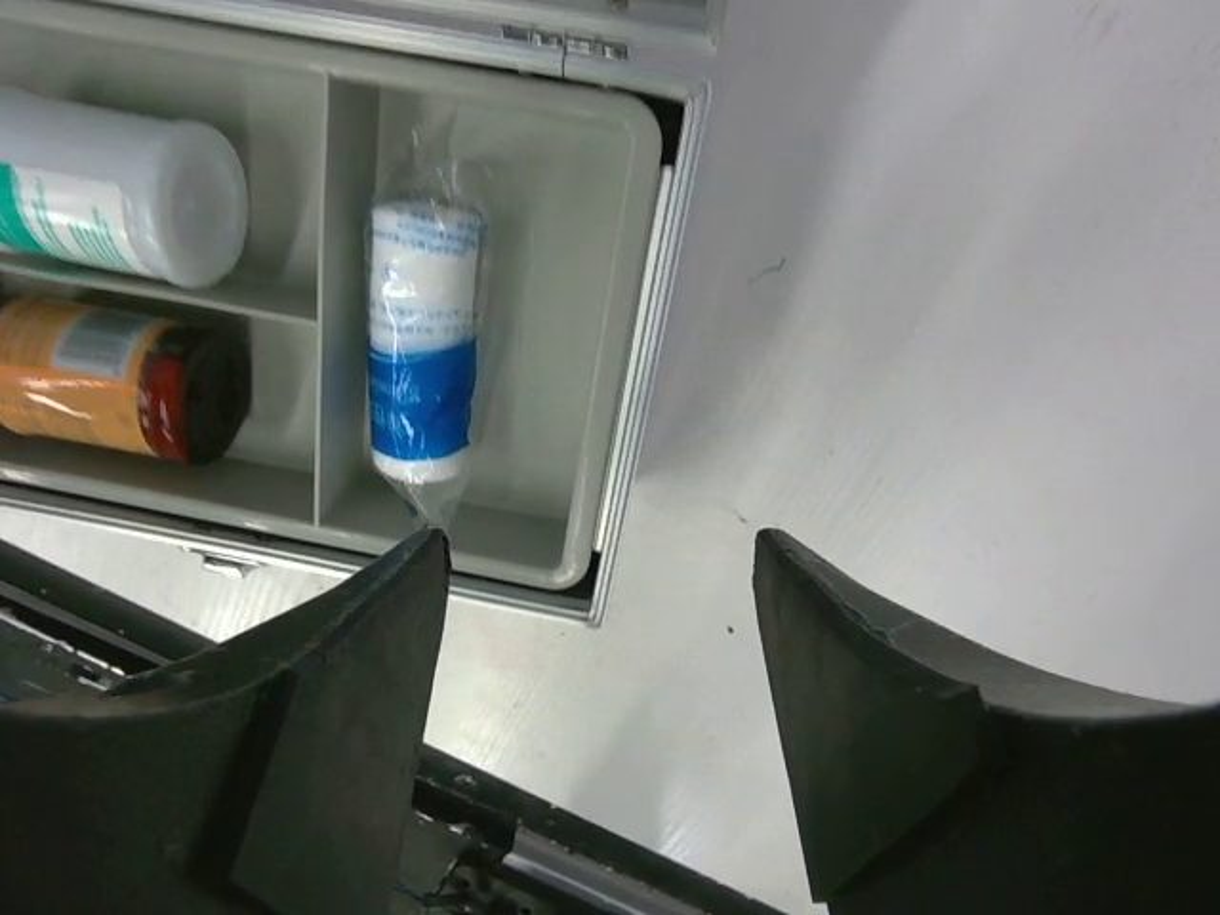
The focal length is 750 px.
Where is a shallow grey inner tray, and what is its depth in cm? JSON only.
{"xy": [325, 147], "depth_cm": 19.8}
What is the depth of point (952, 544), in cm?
33.6
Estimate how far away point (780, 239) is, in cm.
29.7
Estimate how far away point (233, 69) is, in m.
0.22
